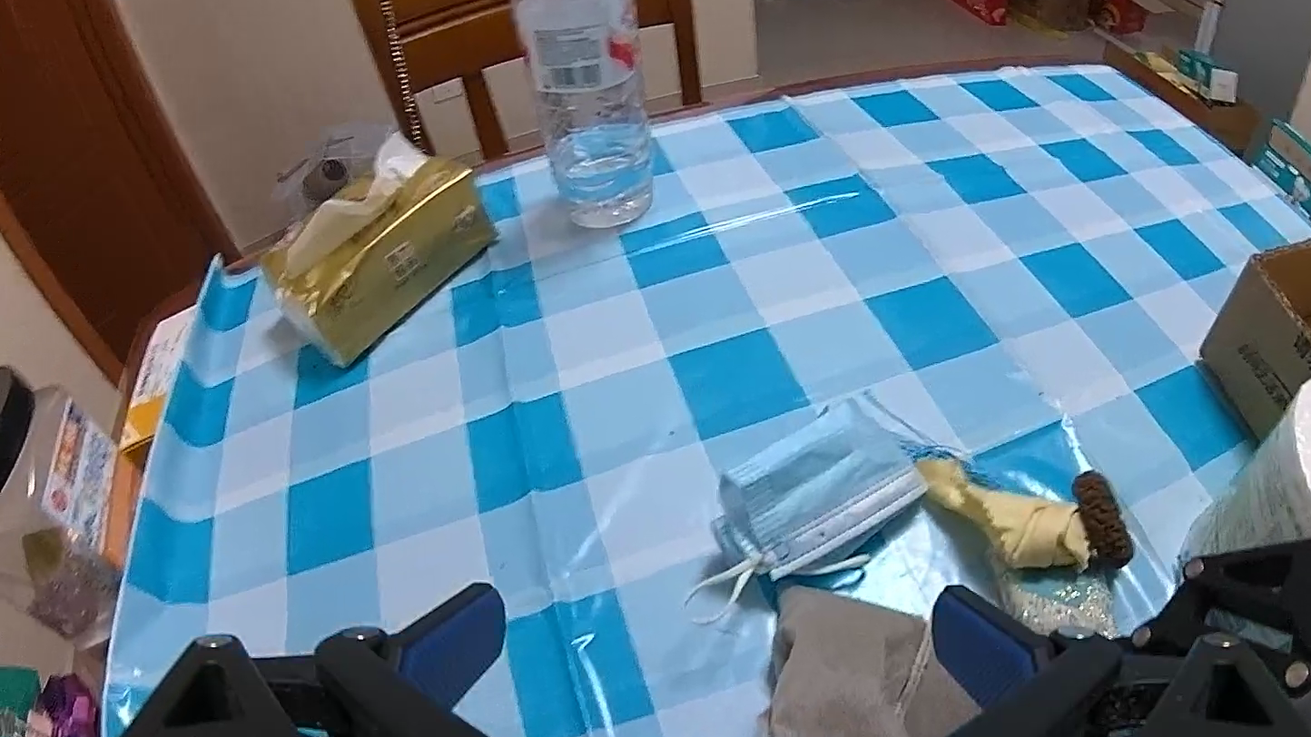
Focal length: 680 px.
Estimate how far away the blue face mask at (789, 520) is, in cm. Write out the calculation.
Actual span ≈ 8.5 cm
Opposite edges: (728, 560), (902, 450)
Apparent span = √((902 − 728)² + (560 − 450)²) = 206 px
Distance = focal length × actual span ÷ apparent span = 680 × 8.5 ÷ 206 = 28.1 cm
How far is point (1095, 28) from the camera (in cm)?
256.8
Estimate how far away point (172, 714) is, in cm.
6.1
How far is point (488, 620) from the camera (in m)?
0.124
